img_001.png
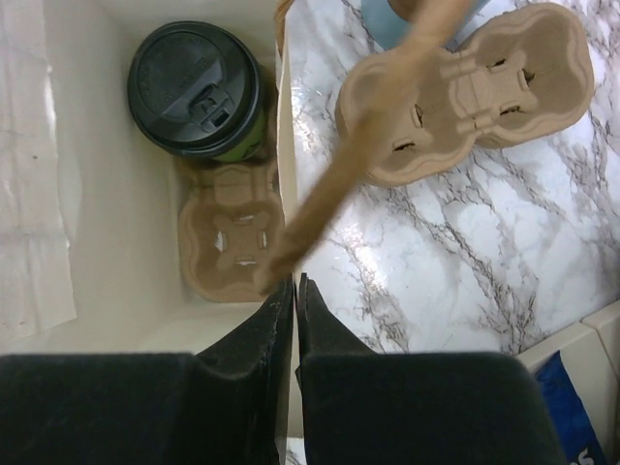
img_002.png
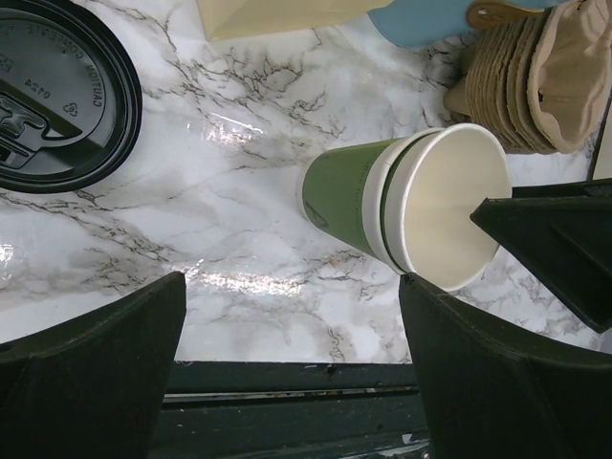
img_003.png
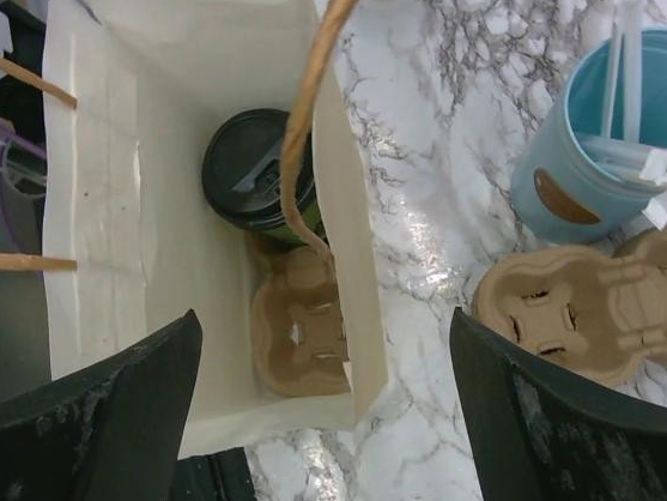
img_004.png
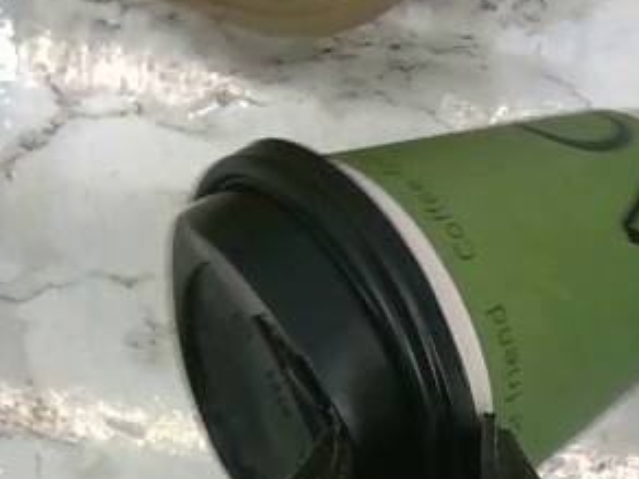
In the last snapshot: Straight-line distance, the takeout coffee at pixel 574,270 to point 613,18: 129 mm.
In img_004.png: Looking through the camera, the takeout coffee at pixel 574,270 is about 159 mm away.
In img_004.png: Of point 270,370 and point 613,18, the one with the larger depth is point 613,18.
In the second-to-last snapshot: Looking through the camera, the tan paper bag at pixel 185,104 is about 312 mm away.
